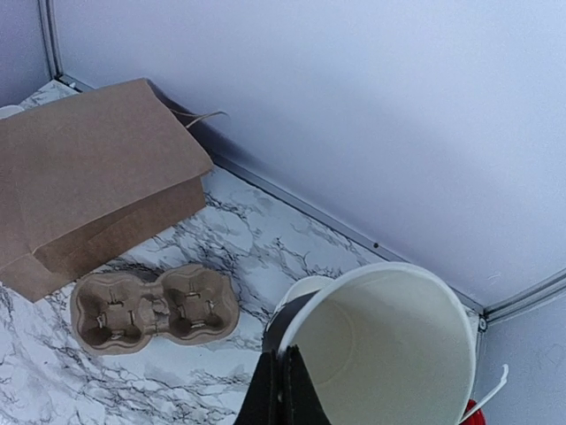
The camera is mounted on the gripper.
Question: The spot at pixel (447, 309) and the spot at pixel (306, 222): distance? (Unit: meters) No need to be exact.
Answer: Approx. 0.42m.

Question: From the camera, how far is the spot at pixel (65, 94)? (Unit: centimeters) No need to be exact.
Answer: Approx. 53cm.

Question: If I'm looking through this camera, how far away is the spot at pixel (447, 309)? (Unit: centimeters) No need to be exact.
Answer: Approx. 11cm.

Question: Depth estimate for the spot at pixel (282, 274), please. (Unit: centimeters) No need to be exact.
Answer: Approx. 46cm.

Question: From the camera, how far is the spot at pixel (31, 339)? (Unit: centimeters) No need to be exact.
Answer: Approx. 29cm.

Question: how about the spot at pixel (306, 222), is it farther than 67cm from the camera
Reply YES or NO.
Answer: NO.

